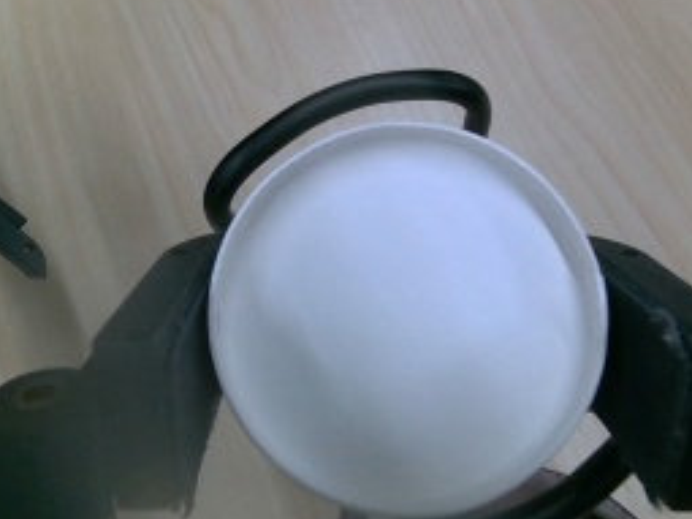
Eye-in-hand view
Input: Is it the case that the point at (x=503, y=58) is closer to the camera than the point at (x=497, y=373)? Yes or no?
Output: no
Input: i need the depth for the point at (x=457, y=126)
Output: approximately 25.8 cm
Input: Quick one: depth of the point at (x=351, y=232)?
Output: approximately 8.1 cm
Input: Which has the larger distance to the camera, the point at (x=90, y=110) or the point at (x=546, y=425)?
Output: the point at (x=90, y=110)
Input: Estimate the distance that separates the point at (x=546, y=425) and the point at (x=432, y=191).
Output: approximately 3.4 cm
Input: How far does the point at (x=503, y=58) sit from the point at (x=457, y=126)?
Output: approximately 4.0 cm
